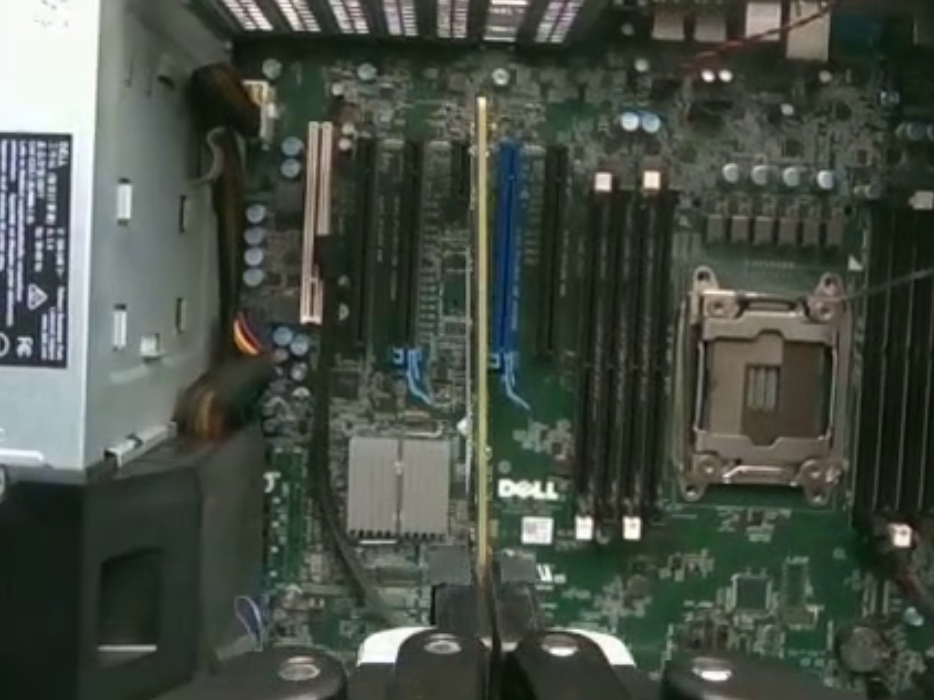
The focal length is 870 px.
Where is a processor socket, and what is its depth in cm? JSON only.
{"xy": [771, 358], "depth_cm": 37.9}
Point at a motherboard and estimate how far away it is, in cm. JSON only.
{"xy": [701, 347], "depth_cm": 37.8}
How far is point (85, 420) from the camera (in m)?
0.24
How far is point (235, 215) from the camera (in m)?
0.37
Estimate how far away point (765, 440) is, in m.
0.38
